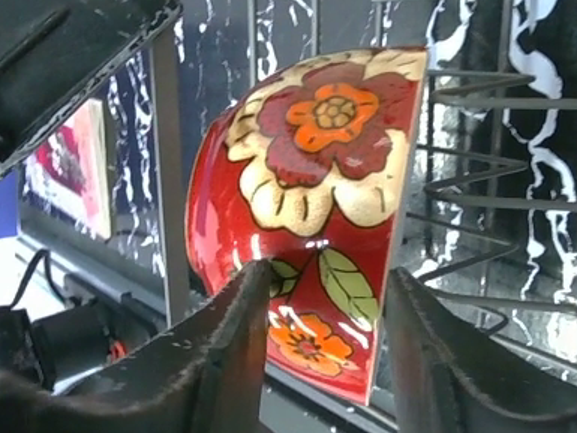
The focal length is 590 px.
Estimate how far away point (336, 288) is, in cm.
14.1
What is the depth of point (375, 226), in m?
0.138
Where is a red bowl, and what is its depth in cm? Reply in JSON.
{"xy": [298, 179], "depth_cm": 14.7}
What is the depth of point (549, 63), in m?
0.221
